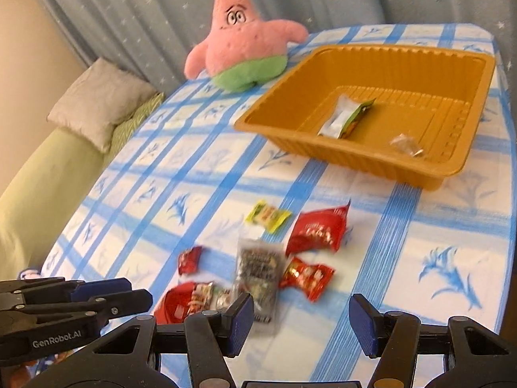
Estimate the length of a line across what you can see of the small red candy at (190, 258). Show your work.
Physical span ≈ 2.8 cm
Edges: (190, 249), (190, 274)
Span in the image = 274 - 249 = 25 px
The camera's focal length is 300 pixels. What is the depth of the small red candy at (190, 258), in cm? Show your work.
Distance from the camera = focal length · physical span / span in the image = 300 · 2.8 / 25 = 33.6 cm
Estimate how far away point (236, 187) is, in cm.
38.4
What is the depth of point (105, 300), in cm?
17.5
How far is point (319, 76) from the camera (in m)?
0.414
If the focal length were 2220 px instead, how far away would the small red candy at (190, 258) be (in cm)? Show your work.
Distance from the camera = focal length · physical span / span in the image = 2220 · 2.8 / 25 = 248.6 cm
